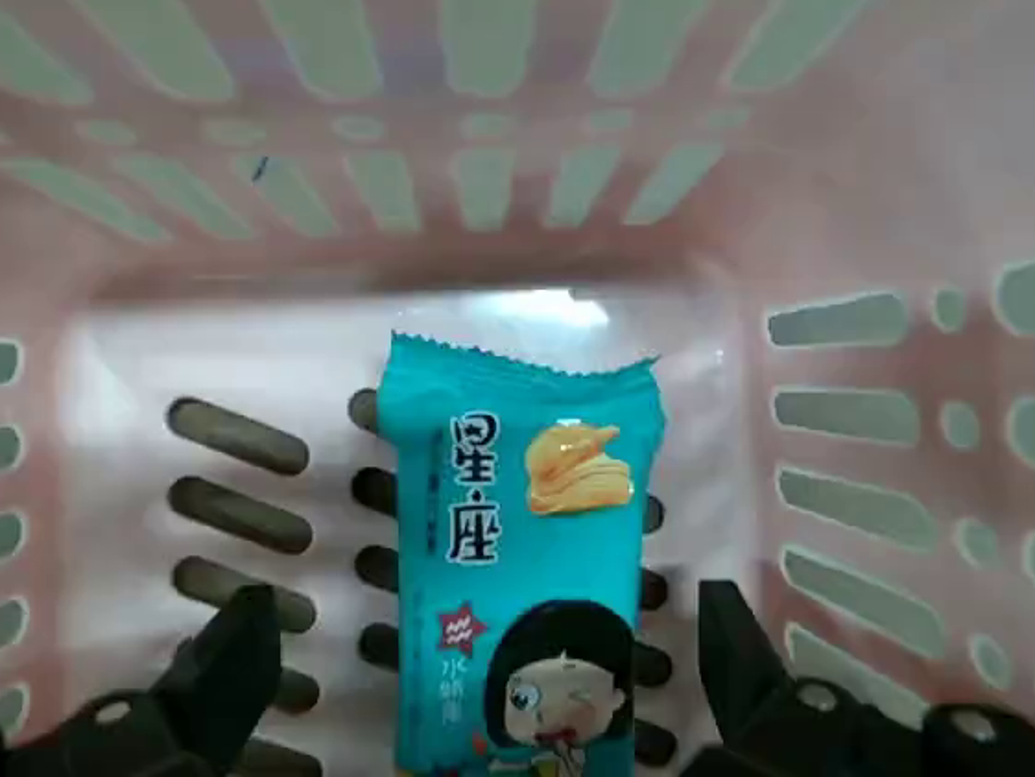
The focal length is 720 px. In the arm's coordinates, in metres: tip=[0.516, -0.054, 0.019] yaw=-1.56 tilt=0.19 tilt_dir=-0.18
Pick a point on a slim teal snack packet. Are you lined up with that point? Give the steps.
Slim teal snack packet: pixel (515, 576)
Where the gripper would land: (494, 587)
Offset right in the image ≈ 0.004 m
Offset up in the image ≈ 0.009 m
Image right, in the arm's axes = (cos(yaw), sin(yaw)) = (cos(-1.56), sin(-1.56)) = (0.011, -1.000)
Image up, in the arm's axes = (-sin(yaw), cos(yaw)) = (1.000, 0.011)
Move = offset right × image right + offset up × image up = 0.004 × (0.011, -1.000) + 0.009 × (1.000, 0.011) = (0.009, -0.004) m
New position = tip + move = (0.516, -0.054) + (0.009, -0.004) = (0.525, -0.058) m
Length of the move = √(0.009² + (-0.004)²) = 0.010 m
Lined up (within 0.02 m)? 0.010 < 0.02, so yes
